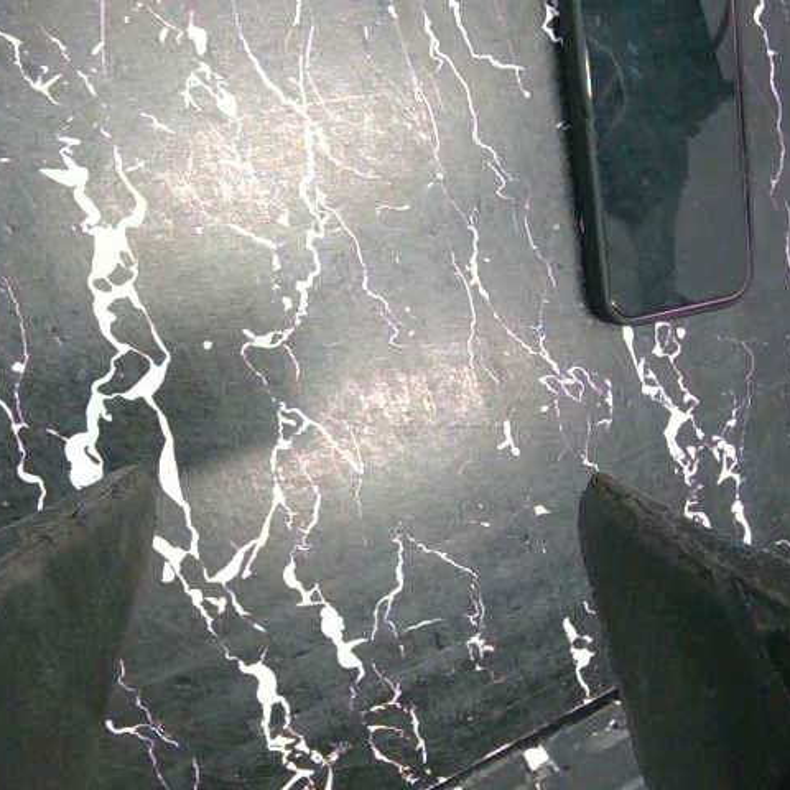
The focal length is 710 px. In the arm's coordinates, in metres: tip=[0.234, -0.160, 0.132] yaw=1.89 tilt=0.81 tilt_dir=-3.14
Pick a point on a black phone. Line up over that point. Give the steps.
Black phone: at (652, 86)
Where the gripper would land: (269, 415)
Gap right in the picture ~ 0.146 m
Gap up in the picture ~ 0.123 m
Picture right, in the arm's axes = (cos(yaw), sin(yaw)) = (cos(1.89), sin(1.89)) = (-0.314, 0.949)
Picture up, in the arm's axes = (-sin(yaw), cos(yaw)) = (-0.949, -0.314)
Move = gap right * picture right + gap up * picture up = 0.146 * (-0.314, 0.949) + 0.123 * (-0.949, -0.314) = (-0.163, 0.100) m
Goal = tip + move = (0.234, -0.160) + (-0.163, 0.100) = (0.071, -0.060) m
Distance to move = sqrt((-0.163)**2 + 0.100**2) = 0.191 m
Lined up already (within 0.02 m)? 0.191 >= 0.02, so no
